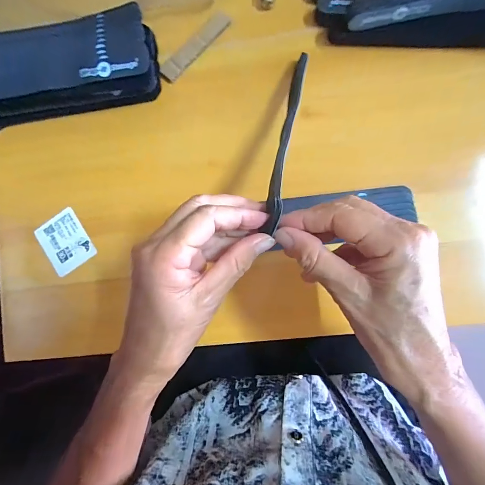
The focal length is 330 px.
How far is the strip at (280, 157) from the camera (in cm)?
26.3
